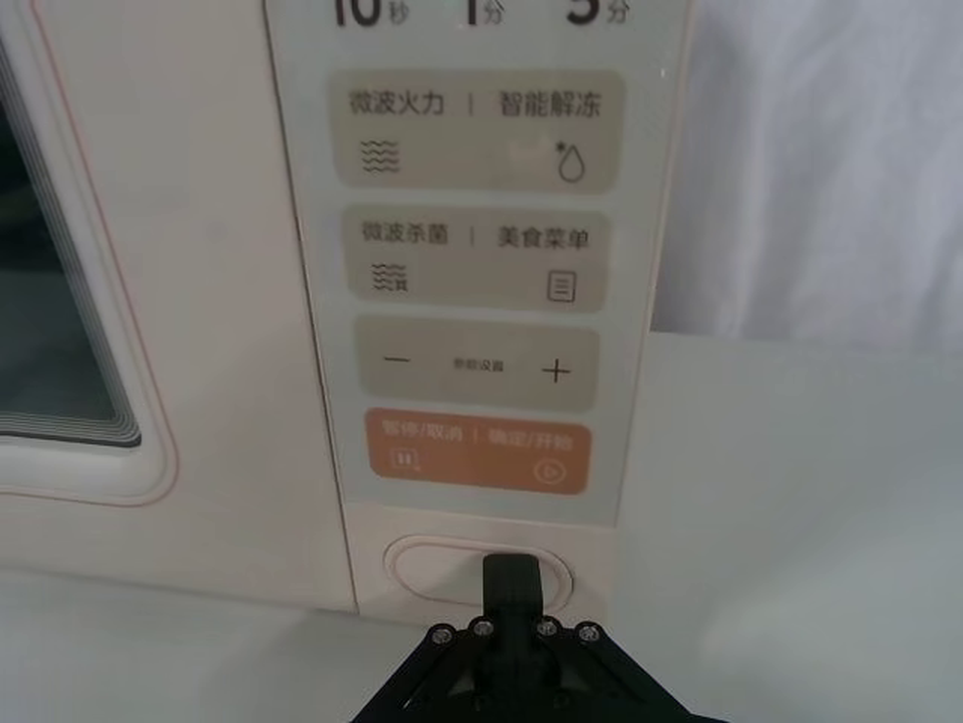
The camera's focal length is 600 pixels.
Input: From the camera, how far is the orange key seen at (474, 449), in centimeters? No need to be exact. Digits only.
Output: 16
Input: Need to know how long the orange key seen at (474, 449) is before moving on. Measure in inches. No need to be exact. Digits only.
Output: 2
